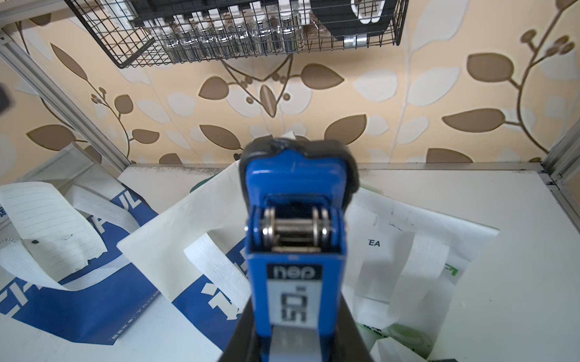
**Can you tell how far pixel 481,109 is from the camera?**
40.9 cm

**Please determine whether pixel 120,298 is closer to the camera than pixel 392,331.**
no

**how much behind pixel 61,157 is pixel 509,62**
5.4 cm

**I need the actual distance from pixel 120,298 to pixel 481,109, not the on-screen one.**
73.8 cm

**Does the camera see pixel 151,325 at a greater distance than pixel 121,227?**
yes

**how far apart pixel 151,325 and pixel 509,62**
75.9 cm

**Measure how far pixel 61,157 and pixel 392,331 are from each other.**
47.1 cm

